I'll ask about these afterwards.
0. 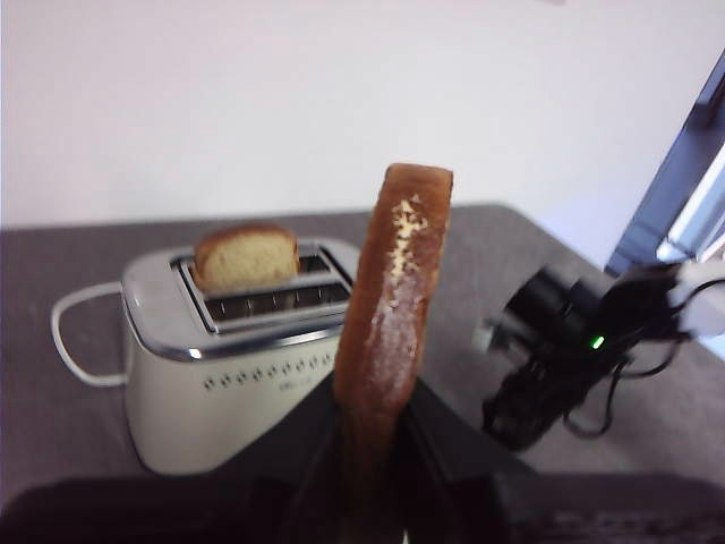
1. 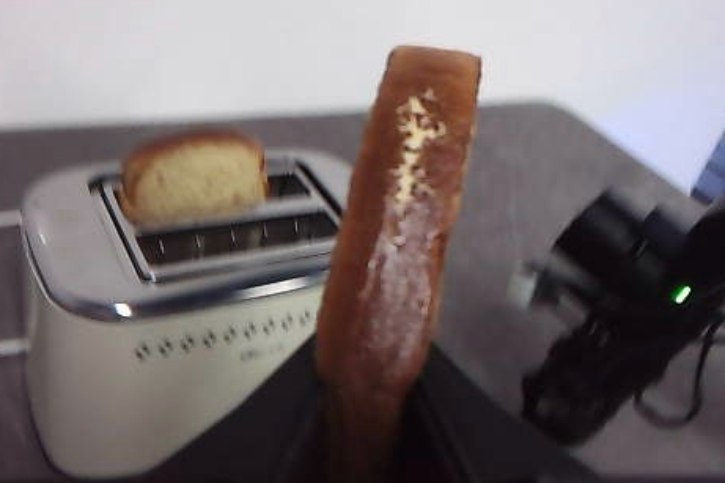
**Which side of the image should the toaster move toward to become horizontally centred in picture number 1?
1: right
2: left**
1

